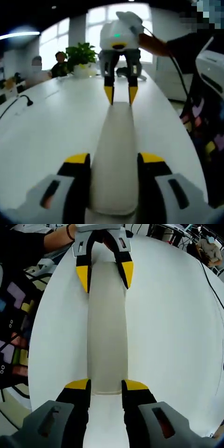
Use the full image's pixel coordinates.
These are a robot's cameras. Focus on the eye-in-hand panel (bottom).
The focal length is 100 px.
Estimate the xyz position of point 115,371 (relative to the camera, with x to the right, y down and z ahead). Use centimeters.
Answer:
(0.4, 4.6, 12.2)

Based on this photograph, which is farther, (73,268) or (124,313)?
(73,268)

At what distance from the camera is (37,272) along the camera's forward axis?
0.924ft

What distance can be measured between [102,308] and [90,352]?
2.42 inches

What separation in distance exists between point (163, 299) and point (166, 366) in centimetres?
13.3

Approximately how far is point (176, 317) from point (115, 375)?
0.166m

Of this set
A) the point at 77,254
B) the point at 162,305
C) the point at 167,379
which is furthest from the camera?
the point at 162,305

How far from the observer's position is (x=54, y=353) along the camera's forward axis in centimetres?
15.3

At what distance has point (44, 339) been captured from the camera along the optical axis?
157mm

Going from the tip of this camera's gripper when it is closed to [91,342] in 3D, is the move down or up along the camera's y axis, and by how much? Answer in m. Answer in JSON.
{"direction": "up", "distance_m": 0.047}

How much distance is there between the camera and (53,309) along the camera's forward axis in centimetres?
16.8

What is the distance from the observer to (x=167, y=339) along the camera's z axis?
0.163 metres

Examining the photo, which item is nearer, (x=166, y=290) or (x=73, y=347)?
(x=73, y=347)

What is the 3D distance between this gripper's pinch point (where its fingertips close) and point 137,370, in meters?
0.046

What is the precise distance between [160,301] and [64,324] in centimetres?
19.4

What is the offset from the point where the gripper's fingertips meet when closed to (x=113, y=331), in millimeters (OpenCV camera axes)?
(-3, -61, 1)

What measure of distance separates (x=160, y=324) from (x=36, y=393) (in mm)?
292

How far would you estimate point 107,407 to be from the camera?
14.0 centimetres

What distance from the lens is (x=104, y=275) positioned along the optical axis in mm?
144

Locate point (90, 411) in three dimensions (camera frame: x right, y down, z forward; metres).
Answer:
(-0.037, 0.138, 0.137)

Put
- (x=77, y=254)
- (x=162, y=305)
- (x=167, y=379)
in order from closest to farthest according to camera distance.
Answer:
(x=77, y=254) → (x=167, y=379) → (x=162, y=305)

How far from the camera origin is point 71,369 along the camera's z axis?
5.91 inches

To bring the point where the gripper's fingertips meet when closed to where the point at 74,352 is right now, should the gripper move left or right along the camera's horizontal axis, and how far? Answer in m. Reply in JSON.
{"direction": "left", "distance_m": 0.067}

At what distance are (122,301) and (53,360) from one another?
154 mm

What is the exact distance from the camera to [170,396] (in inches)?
5.68

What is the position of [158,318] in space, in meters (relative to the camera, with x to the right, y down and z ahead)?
(0.089, -0.034, 0.170)
